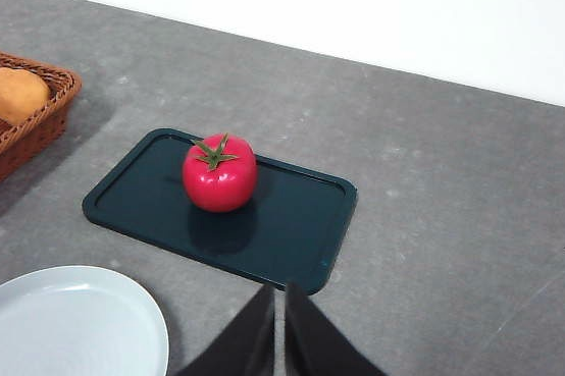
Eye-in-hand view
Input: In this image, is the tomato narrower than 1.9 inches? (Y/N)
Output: N
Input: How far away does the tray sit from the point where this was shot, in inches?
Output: The distance between the lens and the tray is 19.1 inches.
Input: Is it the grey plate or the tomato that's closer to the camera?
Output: Comparing the grey plate with the tomato, the nearer to the camera is the grey plate.
